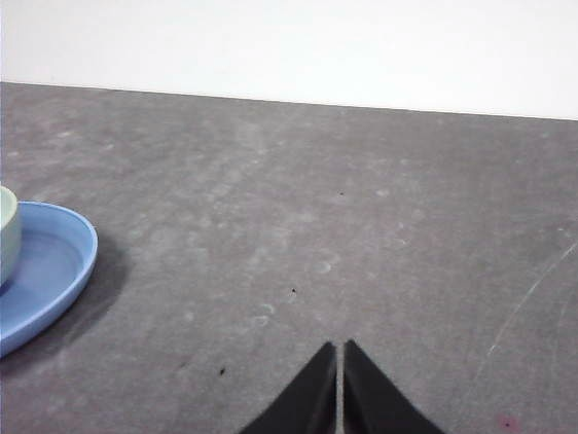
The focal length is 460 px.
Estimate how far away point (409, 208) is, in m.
0.443
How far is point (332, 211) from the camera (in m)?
0.435
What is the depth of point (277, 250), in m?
0.377
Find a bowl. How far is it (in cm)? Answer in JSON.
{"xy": [6, 231], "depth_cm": 28.6}
